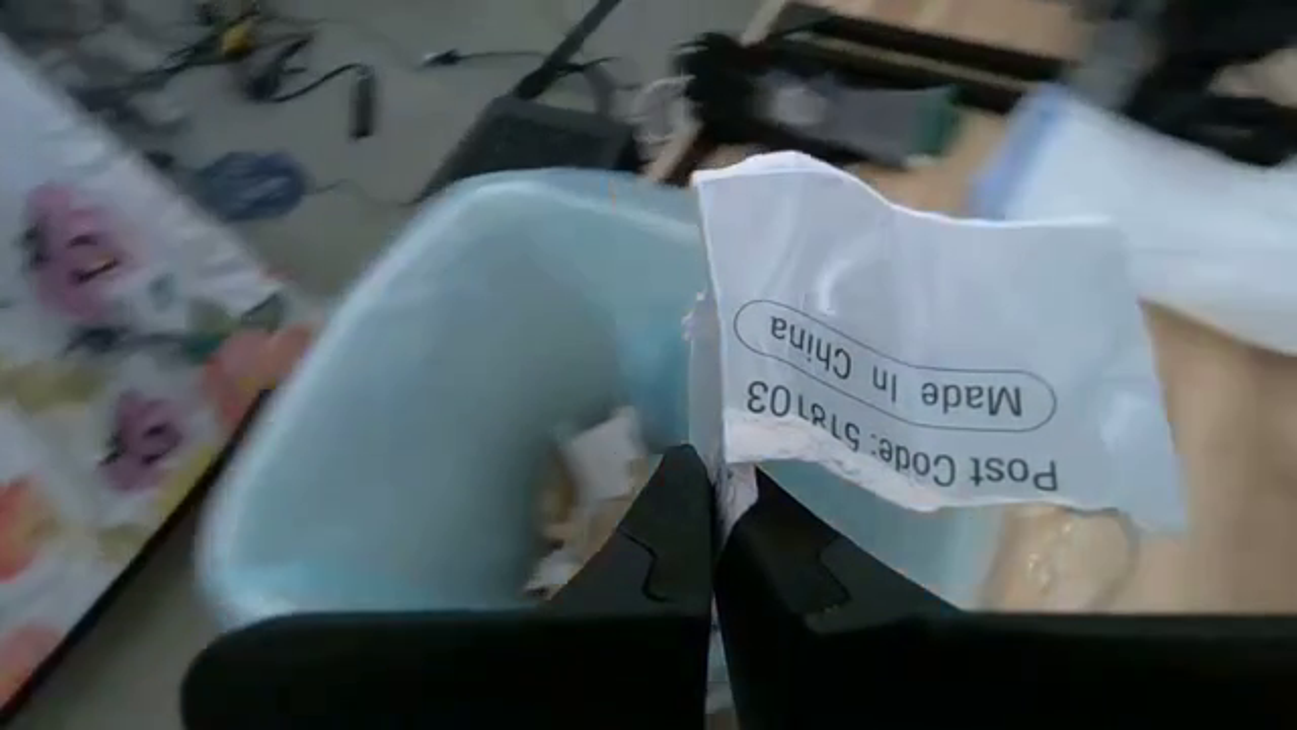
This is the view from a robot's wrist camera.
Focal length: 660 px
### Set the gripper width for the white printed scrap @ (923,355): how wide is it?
6.2 centimeters

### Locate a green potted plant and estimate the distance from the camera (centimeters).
I don't see the green potted plant anywhere in the frame.

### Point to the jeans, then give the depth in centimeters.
No jeans in view, so I can't say.

